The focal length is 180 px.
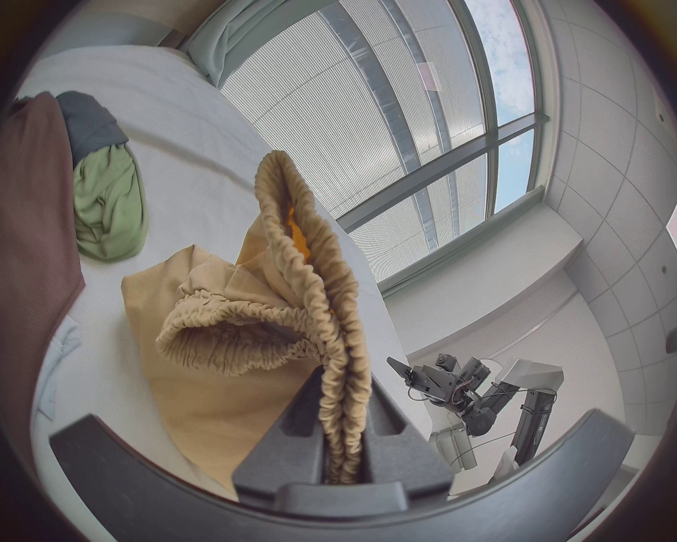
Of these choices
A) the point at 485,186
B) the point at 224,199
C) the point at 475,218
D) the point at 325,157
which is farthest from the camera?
the point at 475,218

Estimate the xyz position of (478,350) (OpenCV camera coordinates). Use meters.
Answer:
(1.914, 1.075, 1.990)

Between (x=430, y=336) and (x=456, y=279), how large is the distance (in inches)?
27.96

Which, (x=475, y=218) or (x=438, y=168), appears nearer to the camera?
(x=438, y=168)

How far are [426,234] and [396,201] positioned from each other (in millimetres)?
627

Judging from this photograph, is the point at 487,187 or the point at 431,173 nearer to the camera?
the point at 431,173

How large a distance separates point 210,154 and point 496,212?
282.8 centimetres

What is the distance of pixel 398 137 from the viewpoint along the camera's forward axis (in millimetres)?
1073

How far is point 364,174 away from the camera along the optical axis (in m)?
1.242

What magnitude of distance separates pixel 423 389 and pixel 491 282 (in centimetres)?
210.7

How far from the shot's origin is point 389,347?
0.826m

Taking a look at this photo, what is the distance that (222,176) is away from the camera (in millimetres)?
331

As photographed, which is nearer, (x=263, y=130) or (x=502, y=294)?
(x=263, y=130)

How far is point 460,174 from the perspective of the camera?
134.5cm

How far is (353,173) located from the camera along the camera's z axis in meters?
1.211

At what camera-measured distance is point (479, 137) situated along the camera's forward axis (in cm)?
112.3

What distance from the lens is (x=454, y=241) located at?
188.2 centimetres

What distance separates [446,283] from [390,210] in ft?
3.745

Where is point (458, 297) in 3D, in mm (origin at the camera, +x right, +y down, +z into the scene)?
(1343, 290, 1815)

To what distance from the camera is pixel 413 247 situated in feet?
6.104

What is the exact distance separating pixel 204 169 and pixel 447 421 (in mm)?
3110

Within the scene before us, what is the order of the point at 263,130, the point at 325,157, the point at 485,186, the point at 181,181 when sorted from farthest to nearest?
1. the point at 485,186
2. the point at 325,157
3. the point at 263,130
4. the point at 181,181

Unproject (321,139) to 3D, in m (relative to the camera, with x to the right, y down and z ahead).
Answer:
(-0.102, -0.809, 0.968)
